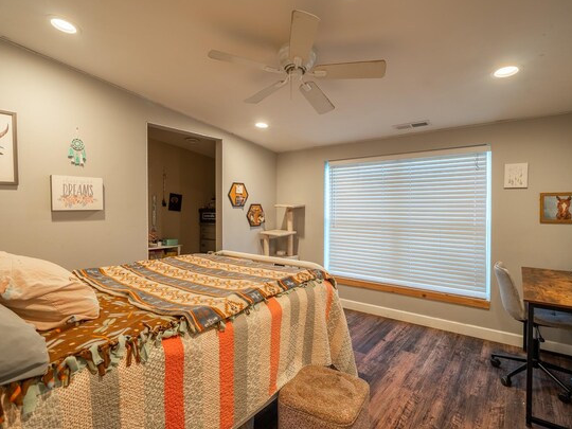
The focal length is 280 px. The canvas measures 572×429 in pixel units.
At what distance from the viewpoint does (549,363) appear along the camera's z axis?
7.67 feet

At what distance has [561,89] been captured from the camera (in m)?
2.17

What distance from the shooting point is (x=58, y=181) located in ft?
7.26

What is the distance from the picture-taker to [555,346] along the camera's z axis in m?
2.71

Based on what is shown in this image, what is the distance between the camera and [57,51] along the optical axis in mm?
2056

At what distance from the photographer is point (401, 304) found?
3.49 metres

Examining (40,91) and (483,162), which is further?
(483,162)

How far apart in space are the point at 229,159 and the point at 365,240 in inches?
83.4

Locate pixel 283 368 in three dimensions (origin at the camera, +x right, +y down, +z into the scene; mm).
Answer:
(-16, 865, 1575)

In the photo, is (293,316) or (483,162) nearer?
(293,316)

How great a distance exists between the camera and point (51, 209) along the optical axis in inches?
86.5

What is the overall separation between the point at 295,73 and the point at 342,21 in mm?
369

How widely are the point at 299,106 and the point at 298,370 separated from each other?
7.21 feet

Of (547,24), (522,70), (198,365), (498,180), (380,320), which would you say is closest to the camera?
(198,365)

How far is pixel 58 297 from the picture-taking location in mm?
1054

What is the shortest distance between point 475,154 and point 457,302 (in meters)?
1.62

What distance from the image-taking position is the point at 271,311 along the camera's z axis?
1.51 m

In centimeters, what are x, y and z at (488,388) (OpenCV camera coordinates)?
(154, 132, 216)

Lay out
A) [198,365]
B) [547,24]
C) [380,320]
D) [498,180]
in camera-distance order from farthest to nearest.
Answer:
[380,320], [498,180], [547,24], [198,365]

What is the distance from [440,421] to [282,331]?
1.25 m

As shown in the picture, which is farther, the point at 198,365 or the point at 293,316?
the point at 293,316

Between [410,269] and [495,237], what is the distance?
93 cm

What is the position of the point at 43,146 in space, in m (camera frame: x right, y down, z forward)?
(-1.90, -0.53, 2.15)
